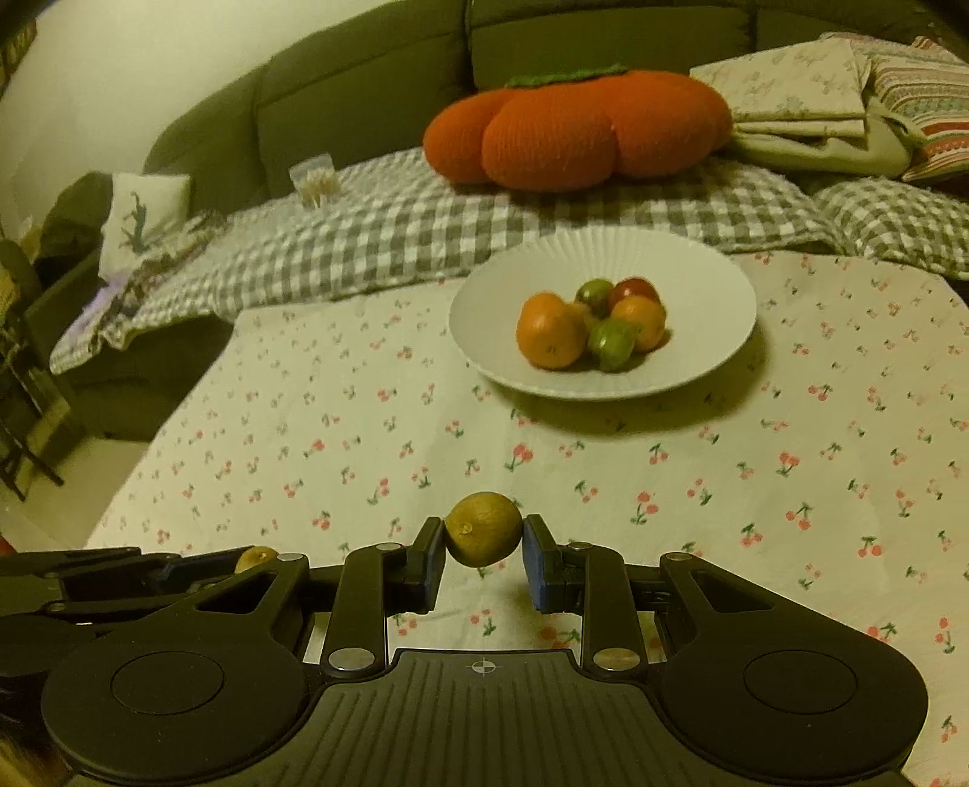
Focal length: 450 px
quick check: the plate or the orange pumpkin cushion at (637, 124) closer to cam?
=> plate
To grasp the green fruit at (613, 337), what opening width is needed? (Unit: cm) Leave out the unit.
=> 2.6
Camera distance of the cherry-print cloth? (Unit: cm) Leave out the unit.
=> 19.4
